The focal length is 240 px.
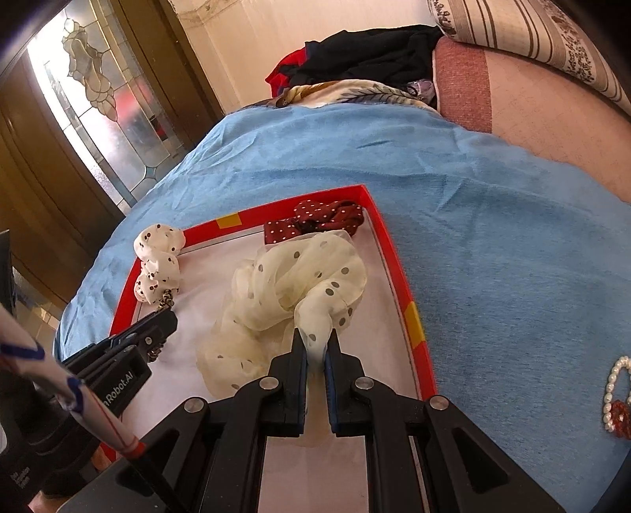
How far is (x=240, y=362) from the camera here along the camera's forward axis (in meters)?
0.125

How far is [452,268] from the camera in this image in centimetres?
16.7

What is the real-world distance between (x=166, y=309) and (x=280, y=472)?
141 mm

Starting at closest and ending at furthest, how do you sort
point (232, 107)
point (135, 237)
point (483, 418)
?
point (483, 418) < point (135, 237) < point (232, 107)

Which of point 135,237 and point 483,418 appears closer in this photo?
point 483,418

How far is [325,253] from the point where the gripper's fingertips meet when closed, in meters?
0.048

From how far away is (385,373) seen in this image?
13.3 centimetres

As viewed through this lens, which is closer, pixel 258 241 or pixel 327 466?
pixel 327 466

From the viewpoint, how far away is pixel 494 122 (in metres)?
0.272

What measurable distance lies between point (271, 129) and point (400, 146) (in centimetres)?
24.3

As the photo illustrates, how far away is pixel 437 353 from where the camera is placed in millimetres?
136

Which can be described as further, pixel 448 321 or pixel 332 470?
pixel 448 321

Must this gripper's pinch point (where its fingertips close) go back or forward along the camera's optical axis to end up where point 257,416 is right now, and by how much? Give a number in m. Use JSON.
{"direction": "back", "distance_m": 0.068}

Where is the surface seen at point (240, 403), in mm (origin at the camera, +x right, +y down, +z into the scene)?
(-22, 41, 66)

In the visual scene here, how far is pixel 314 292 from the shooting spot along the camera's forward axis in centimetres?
12.1

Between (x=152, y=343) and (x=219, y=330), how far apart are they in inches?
2.02

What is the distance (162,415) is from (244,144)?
0.447 meters

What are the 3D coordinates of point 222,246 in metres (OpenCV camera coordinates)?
(-0.092, -0.026, 0.237)

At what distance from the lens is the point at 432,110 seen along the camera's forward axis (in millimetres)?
333

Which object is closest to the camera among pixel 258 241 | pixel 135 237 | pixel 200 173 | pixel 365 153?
pixel 258 241

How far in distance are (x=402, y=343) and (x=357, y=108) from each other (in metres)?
0.399

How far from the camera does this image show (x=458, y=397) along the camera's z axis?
115 millimetres

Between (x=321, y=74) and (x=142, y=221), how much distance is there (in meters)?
0.523

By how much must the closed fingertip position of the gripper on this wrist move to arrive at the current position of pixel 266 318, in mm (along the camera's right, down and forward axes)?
(-26, -11, 3)

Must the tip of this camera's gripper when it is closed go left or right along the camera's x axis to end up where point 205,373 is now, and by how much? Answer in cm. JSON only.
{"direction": "left", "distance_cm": 6.3}

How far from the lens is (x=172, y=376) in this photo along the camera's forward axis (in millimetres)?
163

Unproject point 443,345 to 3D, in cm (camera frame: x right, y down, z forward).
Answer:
(8.7, 4.8, 13.7)
